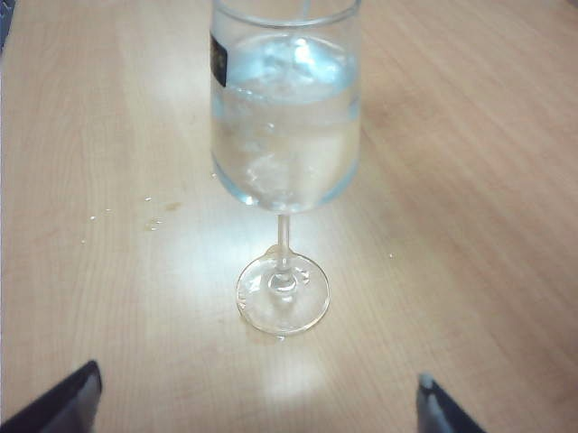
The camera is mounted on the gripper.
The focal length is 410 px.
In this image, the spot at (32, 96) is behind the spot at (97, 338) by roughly 188mm.
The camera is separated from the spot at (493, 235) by 366mm.
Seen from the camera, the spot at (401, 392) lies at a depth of 275mm.
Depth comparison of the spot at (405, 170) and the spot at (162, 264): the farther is the spot at (405, 170).
